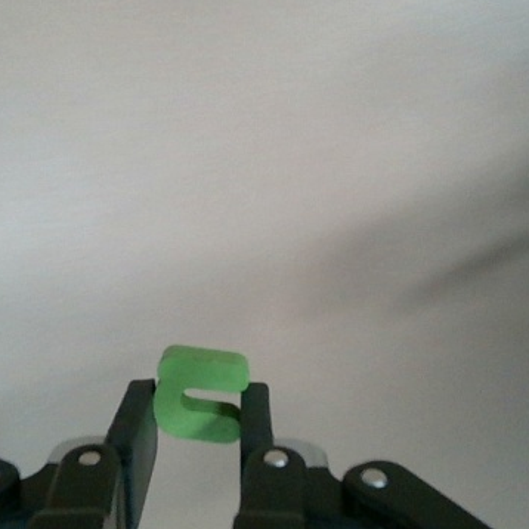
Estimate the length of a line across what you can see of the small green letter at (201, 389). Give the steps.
Physical span ≈ 2.4 cm
Edges: (195, 441), (206, 348)
Span in the image = sqrt((206 - 195)^2 + (441 - 348)^2) = 94 px
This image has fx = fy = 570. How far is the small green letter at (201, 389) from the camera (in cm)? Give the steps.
Depth = focal length * physical span / span in the image = 570 * 2.4 / 94 = 14.6 cm
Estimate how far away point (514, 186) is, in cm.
21.6
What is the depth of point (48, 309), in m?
0.25
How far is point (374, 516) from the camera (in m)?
0.10
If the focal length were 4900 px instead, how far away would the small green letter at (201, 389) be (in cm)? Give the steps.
Depth = focal length * physical span / span in the image = 4900 * 2.4 / 94 = 125.1 cm
